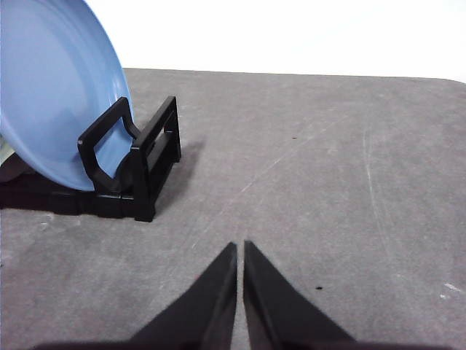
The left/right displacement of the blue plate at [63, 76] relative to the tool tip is 6.7 inches to the left.
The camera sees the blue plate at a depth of 12.6 inches.
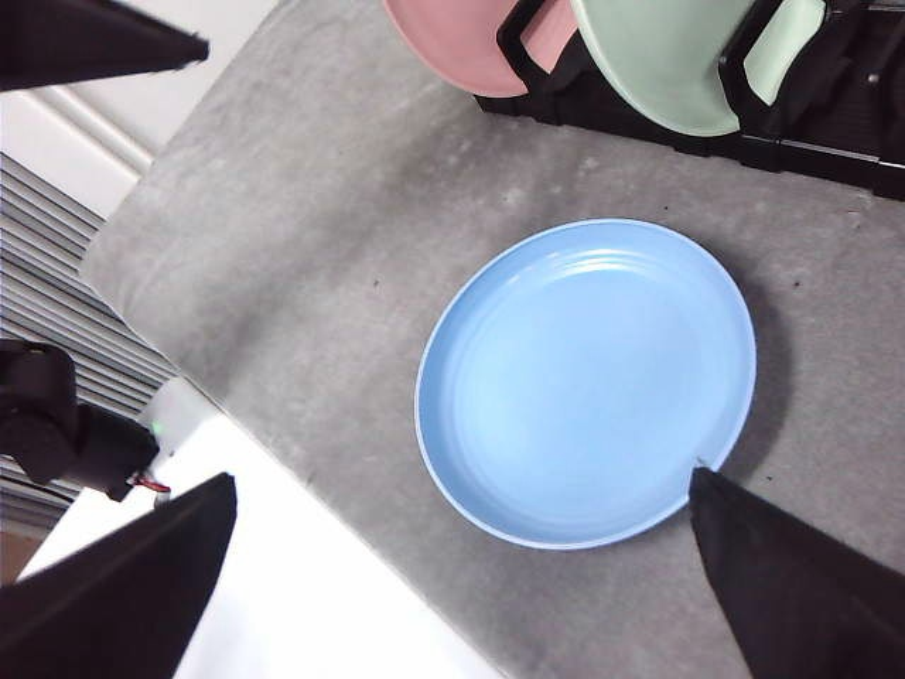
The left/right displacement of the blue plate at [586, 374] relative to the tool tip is 2.8 inches to the right.
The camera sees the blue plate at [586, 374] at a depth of 14.6 inches.
